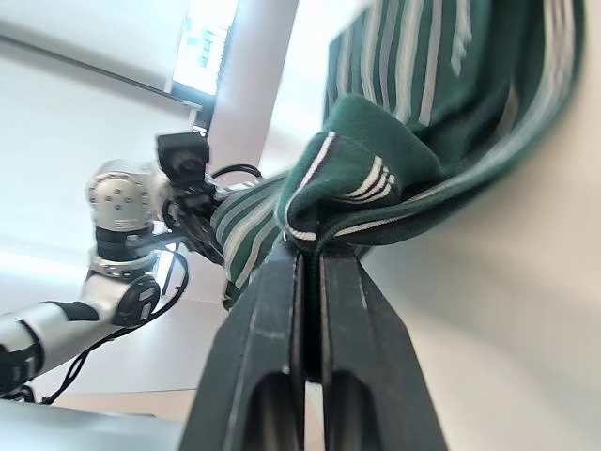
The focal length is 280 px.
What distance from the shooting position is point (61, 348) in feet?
1.01

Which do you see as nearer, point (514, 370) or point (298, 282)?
point (298, 282)

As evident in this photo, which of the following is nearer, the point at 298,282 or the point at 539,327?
the point at 298,282

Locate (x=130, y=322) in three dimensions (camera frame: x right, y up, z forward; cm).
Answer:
(-22.0, -10.3, 35.9)

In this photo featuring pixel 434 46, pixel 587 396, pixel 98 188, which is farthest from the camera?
pixel 98 188

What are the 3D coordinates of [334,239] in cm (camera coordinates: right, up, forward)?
(0.9, 0.0, 8.1)

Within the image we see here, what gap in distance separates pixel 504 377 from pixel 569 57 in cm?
14.5

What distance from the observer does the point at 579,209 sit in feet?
0.37

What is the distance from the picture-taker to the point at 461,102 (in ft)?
0.51

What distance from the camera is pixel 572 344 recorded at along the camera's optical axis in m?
0.11

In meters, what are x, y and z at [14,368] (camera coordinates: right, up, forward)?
(-0.281, -0.124, 0.270)

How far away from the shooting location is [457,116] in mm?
157

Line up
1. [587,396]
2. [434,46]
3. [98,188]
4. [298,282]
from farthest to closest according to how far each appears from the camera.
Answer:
[98,188] > [434,46] > [587,396] > [298,282]

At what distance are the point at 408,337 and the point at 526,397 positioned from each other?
10.7 cm

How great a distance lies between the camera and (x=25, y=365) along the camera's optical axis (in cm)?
27.9

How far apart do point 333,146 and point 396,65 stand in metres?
0.14

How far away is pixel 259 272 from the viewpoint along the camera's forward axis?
0.07 meters

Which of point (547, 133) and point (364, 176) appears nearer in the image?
point (364, 176)

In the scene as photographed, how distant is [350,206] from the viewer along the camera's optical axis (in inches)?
3.45

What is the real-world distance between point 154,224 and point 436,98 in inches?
12.24

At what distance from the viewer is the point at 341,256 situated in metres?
0.07

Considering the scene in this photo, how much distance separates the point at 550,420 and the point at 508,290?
5.3 cm

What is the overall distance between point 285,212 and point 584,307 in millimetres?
120
